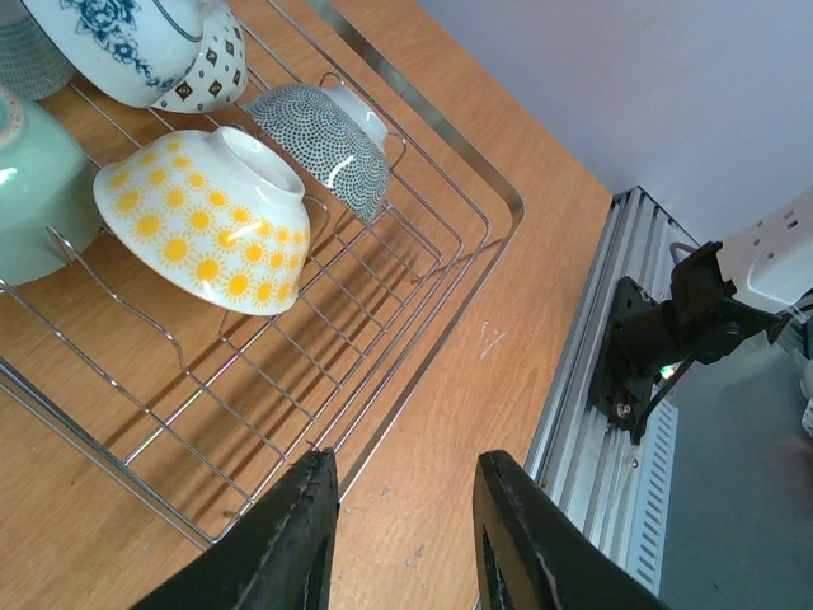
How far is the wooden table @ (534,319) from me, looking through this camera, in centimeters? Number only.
49.9
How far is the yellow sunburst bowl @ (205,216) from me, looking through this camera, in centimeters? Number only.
23.1
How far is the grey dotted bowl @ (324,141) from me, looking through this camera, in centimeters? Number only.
30.6
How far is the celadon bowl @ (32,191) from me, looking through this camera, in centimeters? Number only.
23.6
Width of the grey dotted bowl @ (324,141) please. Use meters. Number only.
0.092
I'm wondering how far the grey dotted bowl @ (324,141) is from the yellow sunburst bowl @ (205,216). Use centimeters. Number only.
10.5
